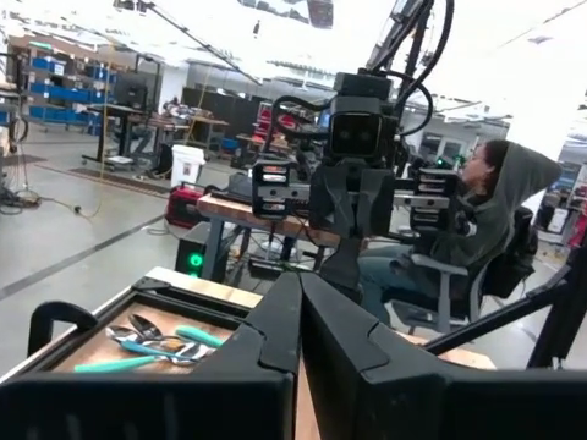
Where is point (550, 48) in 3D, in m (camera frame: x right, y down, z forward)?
(2.898, -1.943, 4.675)

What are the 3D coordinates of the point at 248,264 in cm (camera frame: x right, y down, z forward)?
(-32.3, 31.8, 281.3)

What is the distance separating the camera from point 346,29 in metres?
4.910

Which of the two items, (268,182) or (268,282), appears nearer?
(268,182)

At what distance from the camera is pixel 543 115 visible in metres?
4.847

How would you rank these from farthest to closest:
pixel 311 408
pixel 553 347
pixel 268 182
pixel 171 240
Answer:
pixel 171 240
pixel 553 347
pixel 311 408
pixel 268 182

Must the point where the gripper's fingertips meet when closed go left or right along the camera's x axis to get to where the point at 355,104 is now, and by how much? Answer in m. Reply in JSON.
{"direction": "right", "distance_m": 0.055}

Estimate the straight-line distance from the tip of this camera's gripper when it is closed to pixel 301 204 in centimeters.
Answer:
28.0

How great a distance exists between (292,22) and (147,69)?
1.995 metres

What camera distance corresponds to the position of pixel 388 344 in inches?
2.64

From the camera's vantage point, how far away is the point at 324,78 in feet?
16.688

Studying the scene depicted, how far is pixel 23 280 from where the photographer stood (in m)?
2.365

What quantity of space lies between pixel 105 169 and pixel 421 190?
5.811m

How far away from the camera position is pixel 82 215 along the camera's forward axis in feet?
12.207

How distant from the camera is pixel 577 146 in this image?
5082mm

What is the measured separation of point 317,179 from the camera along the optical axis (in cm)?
35.9

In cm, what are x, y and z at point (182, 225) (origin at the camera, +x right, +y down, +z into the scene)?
(-113.5, 5.5, 397.7)

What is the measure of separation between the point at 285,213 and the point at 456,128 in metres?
5.230

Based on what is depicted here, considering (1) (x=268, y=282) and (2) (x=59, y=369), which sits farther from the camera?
(1) (x=268, y=282)

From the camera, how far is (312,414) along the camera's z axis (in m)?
0.564

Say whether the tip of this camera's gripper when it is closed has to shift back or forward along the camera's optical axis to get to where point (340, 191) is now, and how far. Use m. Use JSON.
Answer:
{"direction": "forward", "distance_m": 0.232}

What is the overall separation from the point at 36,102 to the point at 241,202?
460.0 centimetres

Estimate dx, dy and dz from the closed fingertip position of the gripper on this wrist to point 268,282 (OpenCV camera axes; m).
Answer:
(-0.188, 0.435, 2.750)

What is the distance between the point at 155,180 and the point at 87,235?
221.0 centimetres

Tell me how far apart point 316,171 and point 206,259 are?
169.3 cm

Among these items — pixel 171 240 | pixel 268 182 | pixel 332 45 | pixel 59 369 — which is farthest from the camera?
pixel 332 45

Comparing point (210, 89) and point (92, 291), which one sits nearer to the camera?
point (92, 291)
